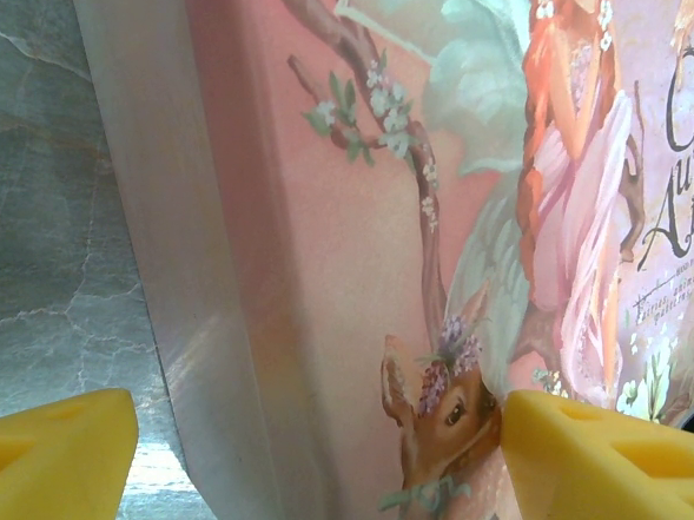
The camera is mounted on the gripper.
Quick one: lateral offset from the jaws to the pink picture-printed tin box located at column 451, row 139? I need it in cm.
About 2.0 cm to the right.
